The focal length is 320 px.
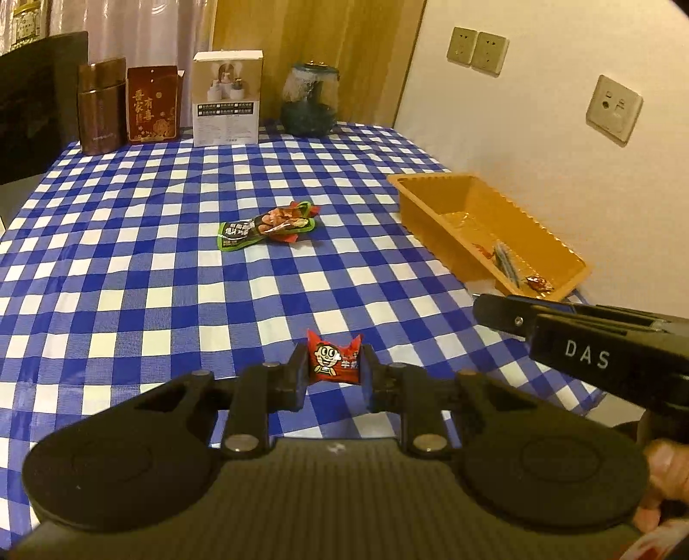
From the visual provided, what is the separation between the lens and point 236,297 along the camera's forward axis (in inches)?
12.15

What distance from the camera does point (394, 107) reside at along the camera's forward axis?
80.0 centimetres

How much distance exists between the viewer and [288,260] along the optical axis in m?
0.36

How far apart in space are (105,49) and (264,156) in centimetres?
123.7

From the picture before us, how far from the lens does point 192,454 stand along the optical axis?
0.173ft

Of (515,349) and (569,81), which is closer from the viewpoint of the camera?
(515,349)

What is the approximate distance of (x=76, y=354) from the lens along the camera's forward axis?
21.1 centimetres

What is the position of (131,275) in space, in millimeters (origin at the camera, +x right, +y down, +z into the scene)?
(-219, 3, 297)

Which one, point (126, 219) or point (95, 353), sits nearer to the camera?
point (95, 353)

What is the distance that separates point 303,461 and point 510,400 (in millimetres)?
58

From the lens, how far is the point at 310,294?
327 mm

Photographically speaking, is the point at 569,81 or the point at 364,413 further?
the point at 569,81

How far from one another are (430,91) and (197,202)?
609mm

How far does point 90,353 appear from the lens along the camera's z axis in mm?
218

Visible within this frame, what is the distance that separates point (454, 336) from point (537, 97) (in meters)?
0.46

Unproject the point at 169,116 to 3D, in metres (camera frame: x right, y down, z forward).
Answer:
(-0.328, -0.309, 0.524)

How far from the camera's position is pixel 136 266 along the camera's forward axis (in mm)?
308
